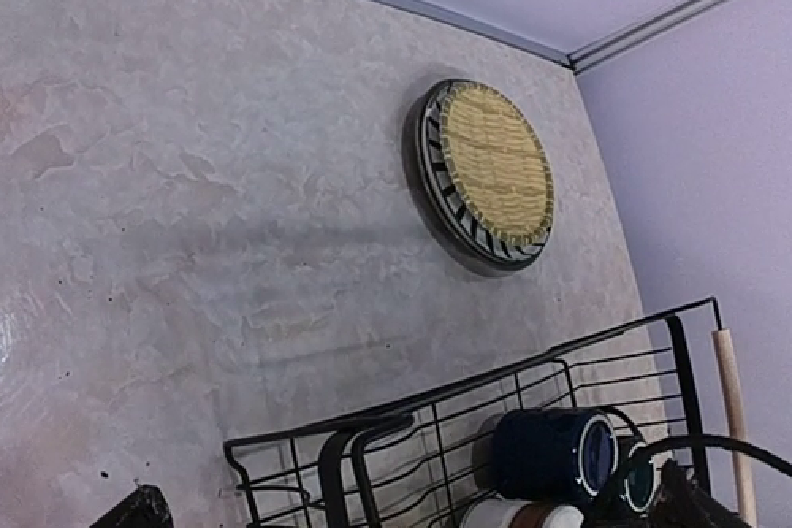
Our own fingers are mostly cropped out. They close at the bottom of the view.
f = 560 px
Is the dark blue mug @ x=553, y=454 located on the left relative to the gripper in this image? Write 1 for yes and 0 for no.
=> 0
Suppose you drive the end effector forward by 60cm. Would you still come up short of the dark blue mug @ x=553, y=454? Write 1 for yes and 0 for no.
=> 0
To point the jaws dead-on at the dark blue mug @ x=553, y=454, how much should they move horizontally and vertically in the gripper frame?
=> right 12.2cm; down 25.1cm
